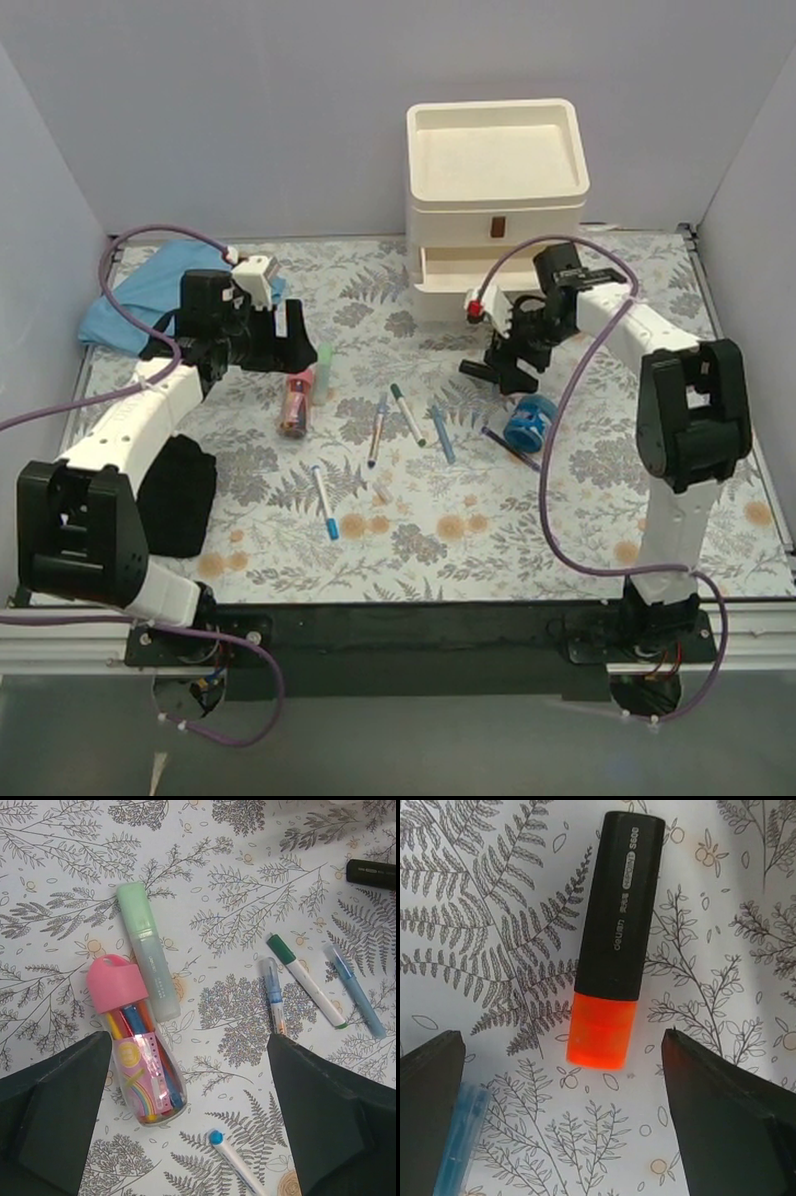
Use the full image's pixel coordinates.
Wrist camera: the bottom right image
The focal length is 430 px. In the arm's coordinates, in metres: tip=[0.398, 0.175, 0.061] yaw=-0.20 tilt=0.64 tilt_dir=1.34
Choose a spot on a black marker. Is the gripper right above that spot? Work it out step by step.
Black marker: at (618, 901)
Spot straight below the gripper: (560, 1000)
Error right in the image ~ 0.023 m
Error up in the image ~ 0.044 m
Image right, in the arm's axes = (cos(yaw), sin(yaw)) = (cos(-0.20), sin(-0.20)) = (0.980, -0.199)
Image up, in the arm's axes = (-sin(yaw), cos(yaw)) = (0.199, 0.980)
Move = error right * image right + error up * image up = 0.023 * (0.980, -0.199) + 0.044 * (0.199, 0.980) = (0.031, 0.039) m
Goal = tip + move = (0.398, 0.175) + (0.031, 0.039) = (0.429, 0.214) m
Length of the move = sqrt(0.031**2 + 0.039**2) = 0.050 m
Lined up (within 0.02 m)? 0.050 >= 0.02, so no
